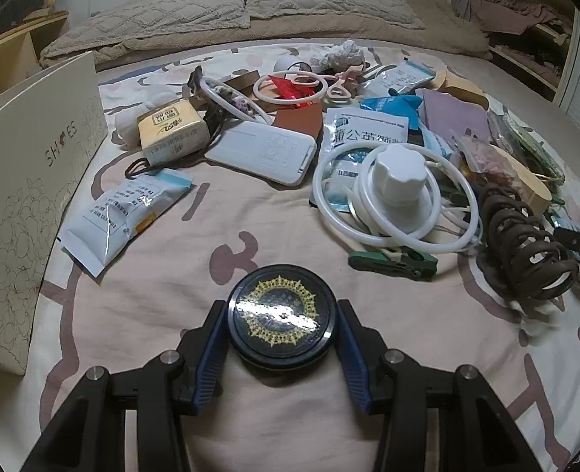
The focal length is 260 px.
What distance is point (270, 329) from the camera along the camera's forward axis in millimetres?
98

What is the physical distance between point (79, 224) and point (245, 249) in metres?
0.110

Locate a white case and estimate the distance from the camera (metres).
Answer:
(263, 152), 0.163 metres

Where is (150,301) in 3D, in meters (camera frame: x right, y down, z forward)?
(-0.070, 0.033, 0.115)

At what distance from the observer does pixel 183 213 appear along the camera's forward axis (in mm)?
151

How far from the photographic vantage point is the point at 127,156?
18.2 centimetres

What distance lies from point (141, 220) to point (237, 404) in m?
0.113

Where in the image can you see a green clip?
(393, 265)

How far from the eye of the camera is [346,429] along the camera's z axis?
0.088 metres

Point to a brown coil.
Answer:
(524, 242)

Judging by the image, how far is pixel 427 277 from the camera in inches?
5.14

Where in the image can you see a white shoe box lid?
[14, 209]

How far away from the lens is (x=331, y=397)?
9.7cm

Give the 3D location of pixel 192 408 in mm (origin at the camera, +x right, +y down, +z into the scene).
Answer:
(-28, 51, 60)

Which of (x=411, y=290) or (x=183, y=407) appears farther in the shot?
(x=411, y=290)

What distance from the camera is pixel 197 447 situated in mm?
77

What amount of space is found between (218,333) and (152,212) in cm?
8.9

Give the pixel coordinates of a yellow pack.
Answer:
(173, 133)

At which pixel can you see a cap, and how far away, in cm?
(399, 187), 11.4 cm

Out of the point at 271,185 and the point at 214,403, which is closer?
the point at 214,403

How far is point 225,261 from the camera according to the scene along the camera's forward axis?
0.434 feet
